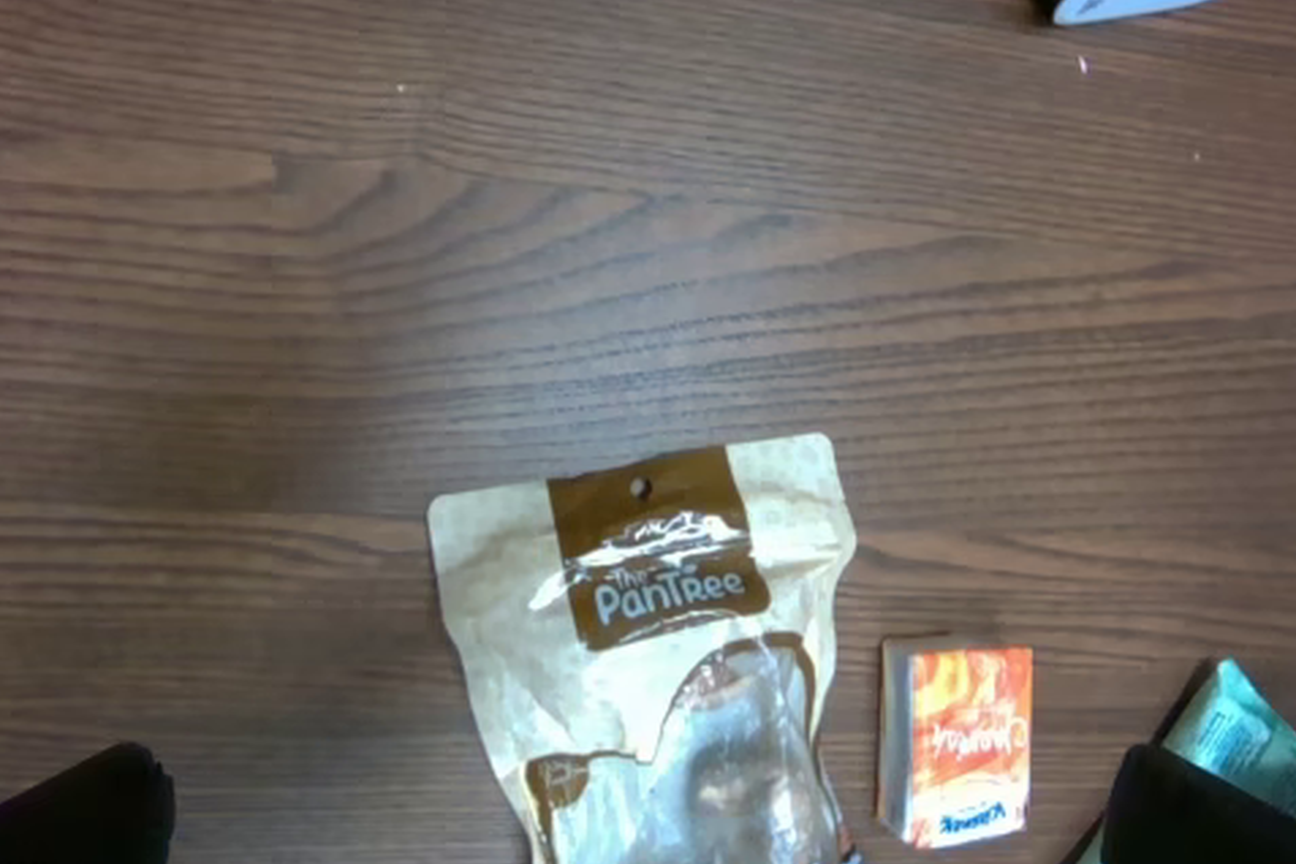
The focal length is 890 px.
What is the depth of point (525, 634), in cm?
30.1
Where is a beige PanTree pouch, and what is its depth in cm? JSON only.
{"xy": [634, 577], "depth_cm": 30.7}
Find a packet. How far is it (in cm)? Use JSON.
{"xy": [955, 694], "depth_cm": 33.2}
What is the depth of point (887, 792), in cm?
34.9
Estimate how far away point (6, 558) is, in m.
0.29
